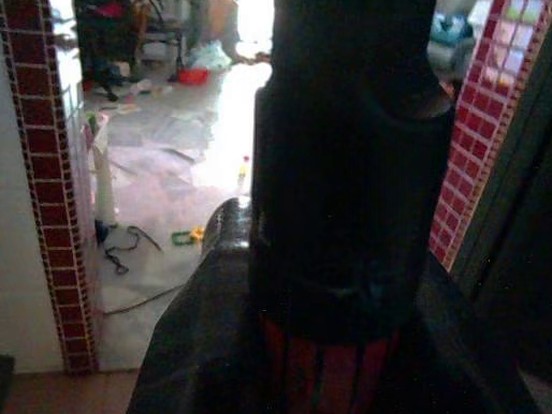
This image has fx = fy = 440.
### Which of these two is further from the camera: point (330, 389), the red brick pillar at (51, 149)?
the red brick pillar at (51, 149)

### Depth of point (505, 45) from the viewer? Measure in cm. No need to be exact. Say it as you would aloud.
ninety-two centimetres

### Compute the norm of the vector from point (330, 389) to point (509, 146). Measure in cm. No need to be exact. Say it as you would aloud.
one hundred one centimetres

